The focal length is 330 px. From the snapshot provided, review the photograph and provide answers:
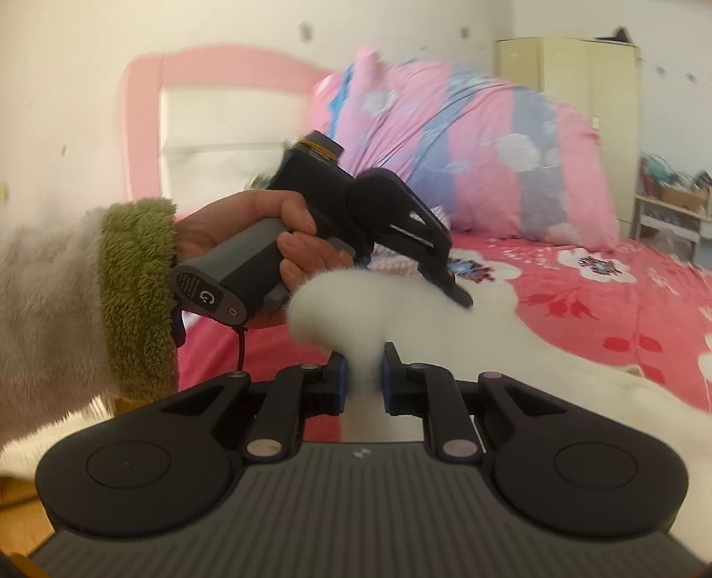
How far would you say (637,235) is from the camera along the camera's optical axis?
1543mm

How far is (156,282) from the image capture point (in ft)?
0.516

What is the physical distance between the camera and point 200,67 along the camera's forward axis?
78.9 centimetres

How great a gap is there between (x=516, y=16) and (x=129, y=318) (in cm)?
322.6

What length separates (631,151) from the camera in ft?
4.776

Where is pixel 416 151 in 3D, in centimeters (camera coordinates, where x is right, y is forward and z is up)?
(14.3, 81.2, 32.1)

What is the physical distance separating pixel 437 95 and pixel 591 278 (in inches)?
24.49

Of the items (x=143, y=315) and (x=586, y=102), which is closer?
(x=143, y=315)

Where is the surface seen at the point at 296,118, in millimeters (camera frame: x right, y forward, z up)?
(-217, 1025, 534)

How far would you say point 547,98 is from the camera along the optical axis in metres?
0.819

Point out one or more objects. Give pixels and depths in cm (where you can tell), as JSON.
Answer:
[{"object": "red floral bedspread", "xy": [579, 289], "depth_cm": 56.0}, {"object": "pink headboard", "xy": [187, 111], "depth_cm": 79.0}, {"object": "fluffy white garment", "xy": [356, 303]}]

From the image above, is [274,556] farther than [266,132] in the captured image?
No

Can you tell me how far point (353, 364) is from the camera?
116 millimetres

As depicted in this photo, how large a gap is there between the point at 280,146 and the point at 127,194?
0.505 meters

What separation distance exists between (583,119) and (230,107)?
3.590 feet

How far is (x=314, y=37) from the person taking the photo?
1.051 m

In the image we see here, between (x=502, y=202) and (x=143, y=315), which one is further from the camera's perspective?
(x=502, y=202)

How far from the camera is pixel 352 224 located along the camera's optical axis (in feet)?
0.829
